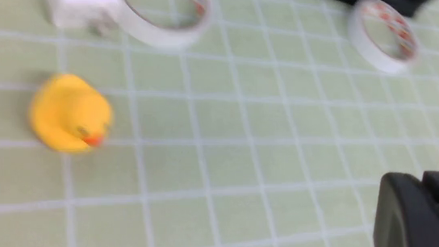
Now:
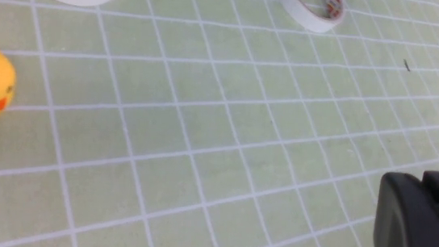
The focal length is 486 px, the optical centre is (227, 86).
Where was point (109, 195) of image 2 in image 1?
[187, 227]
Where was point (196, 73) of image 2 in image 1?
[269, 112]
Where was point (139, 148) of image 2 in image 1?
[215, 182]
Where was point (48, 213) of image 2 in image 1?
[134, 240]
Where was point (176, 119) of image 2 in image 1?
[249, 156]
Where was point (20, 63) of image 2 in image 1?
[113, 101]
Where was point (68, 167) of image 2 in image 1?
[151, 198]
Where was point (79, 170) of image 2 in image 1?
[161, 201]
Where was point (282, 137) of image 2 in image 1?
[352, 178]
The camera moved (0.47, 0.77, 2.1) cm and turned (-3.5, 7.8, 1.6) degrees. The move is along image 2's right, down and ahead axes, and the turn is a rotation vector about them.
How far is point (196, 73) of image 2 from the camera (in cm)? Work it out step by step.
In image 1: (269, 112)
Lens distortion: small
With the camera's turn undone = (269, 112) rotated by (3.5, -7.8, -1.6) degrees = (203, 82)
Disparity in y = 82 − 73 = 9 px, too small to triangulate
Depth ≈ 40.0 cm
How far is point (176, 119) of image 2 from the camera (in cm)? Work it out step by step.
In image 1: (249, 156)
Lens distortion: small
With the camera's turn undone = (249, 156) rotated by (3.5, -7.8, -1.6) degrees = (184, 126)
Disparity in x = 184 − 176 = 8 px, too small to triangulate
Depth ≈ 36.7 cm
